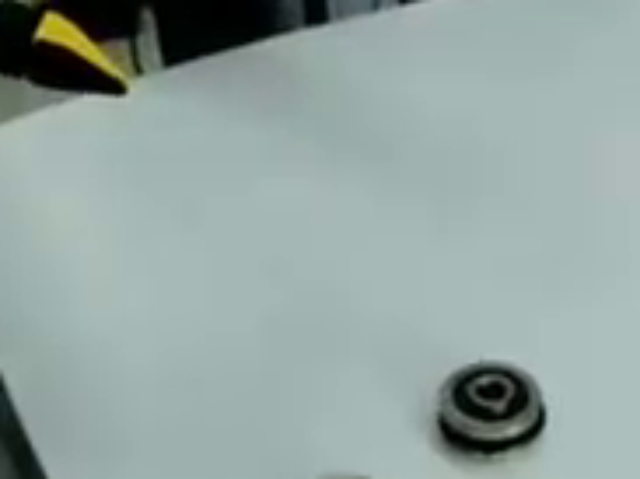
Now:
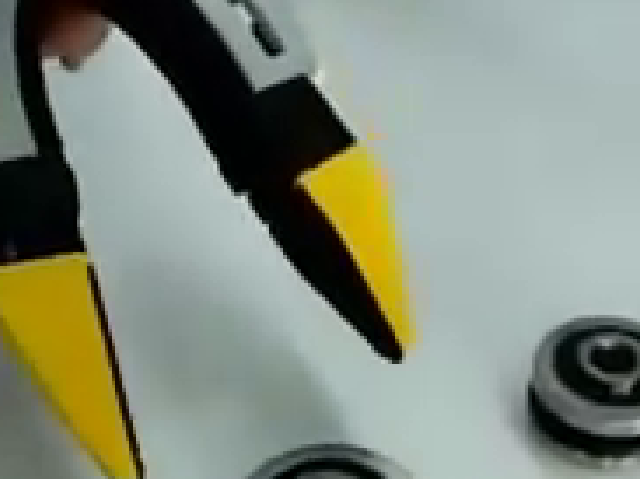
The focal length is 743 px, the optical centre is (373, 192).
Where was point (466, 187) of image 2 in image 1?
[360, 269]
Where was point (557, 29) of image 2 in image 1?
[405, 104]
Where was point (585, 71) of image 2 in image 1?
[434, 146]
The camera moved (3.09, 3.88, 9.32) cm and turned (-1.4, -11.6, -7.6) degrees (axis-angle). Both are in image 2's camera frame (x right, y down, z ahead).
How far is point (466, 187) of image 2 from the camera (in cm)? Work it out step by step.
Same point in image 1: (360, 269)
Lens distortion: small
With the camera's turn undone = (360, 269) rotated by (1.4, 11.6, 7.6) degrees = (502, 259)
Parallax in y = 259 - 187 = 72 px
Pixels from centre = 259 - 192 = 67 px
Depth = (focal length · move down - pixels from centre · move ahead) / parallax = (743 · 3.88 - 67 · 9.32) / 72 = (2882.84 - 624.44) / 72 = 2258.4 / 72 = 31.4 cm
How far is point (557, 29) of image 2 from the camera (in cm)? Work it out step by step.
Same point in image 1: (405, 104)
Lens distortion: too large to triangulate
Depth by eye ≈ 50.5 cm
